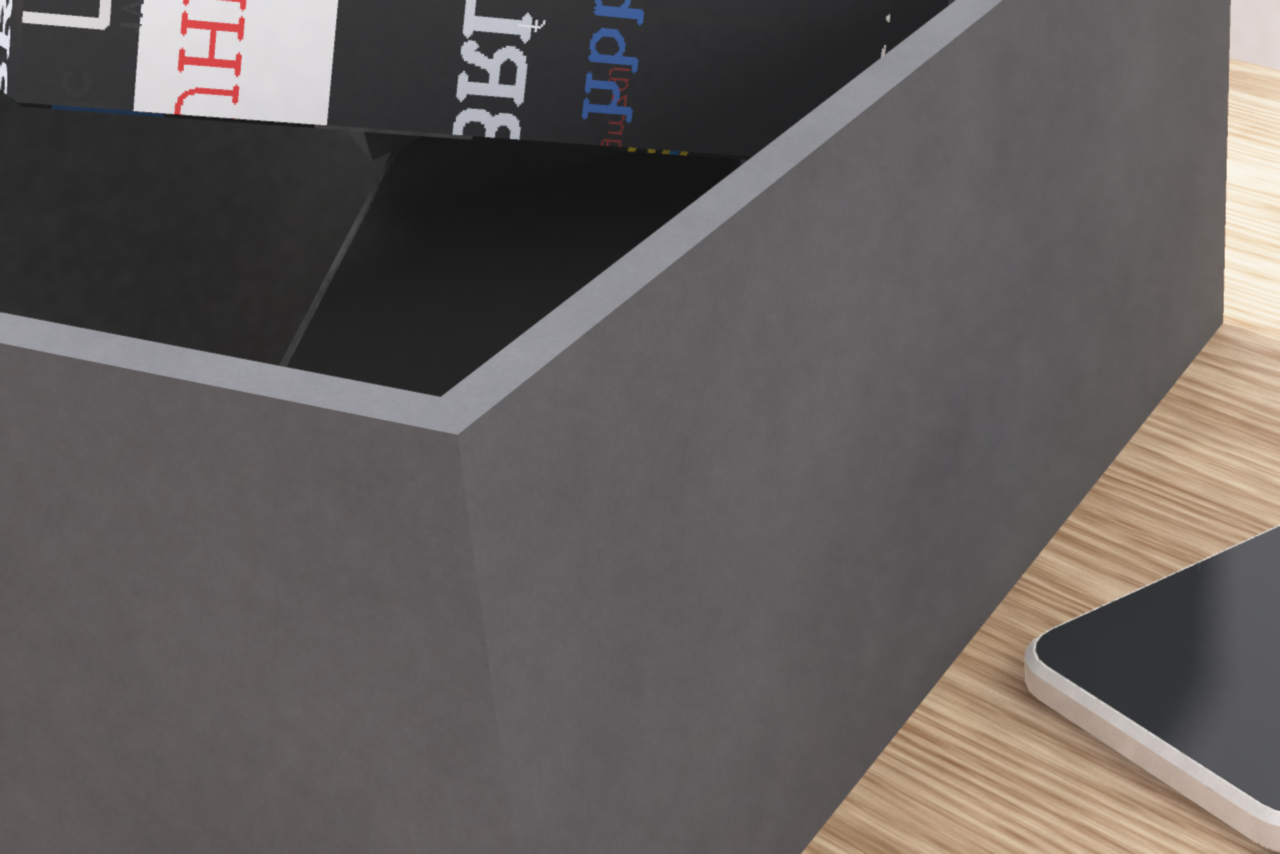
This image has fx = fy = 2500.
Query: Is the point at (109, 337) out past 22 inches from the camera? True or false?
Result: false
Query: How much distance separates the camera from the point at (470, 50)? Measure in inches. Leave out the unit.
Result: 17.9
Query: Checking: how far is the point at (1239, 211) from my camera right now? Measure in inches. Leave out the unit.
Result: 25.4
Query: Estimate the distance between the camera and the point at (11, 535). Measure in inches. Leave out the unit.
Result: 14.3
